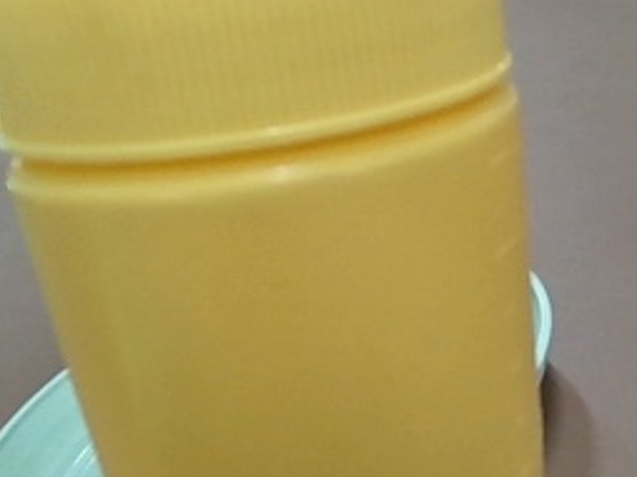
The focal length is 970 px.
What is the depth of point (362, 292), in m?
0.101
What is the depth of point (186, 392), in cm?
10.4
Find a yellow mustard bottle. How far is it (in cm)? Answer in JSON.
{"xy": [252, 74], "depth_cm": 9.1}
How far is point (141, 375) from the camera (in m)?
0.105
